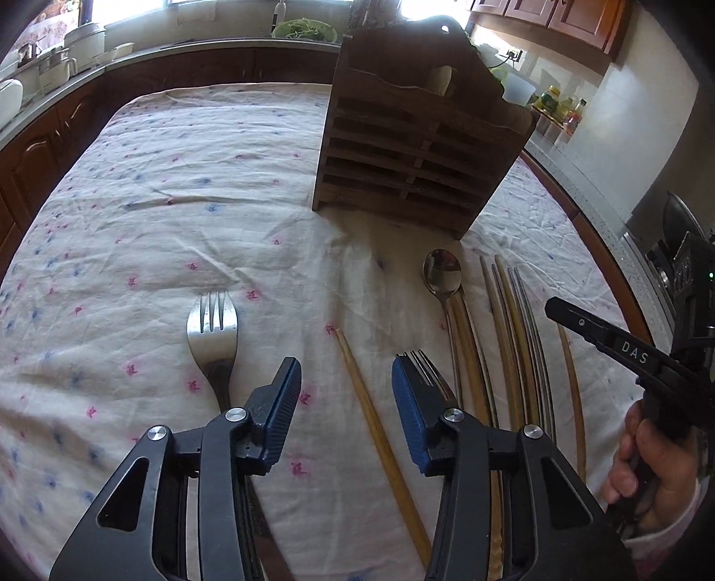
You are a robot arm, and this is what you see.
### Find the real distance, not the image one, between the cloth located at (x=133, y=178) and the spot at (x=515, y=206). Measure in m. Format: JSON
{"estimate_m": 0.469}

### Find the real distance, not the image one, between the spot at (x=481, y=232) and the rack located at (x=411, y=148). Measure in m. Format: JSON
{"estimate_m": 0.135}

### Find the real distance, not the image one, between the spot at (x=443, y=235) and the wooden chopstick located at (x=375, y=429). Measure in m. Format: JSON
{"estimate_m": 0.177}

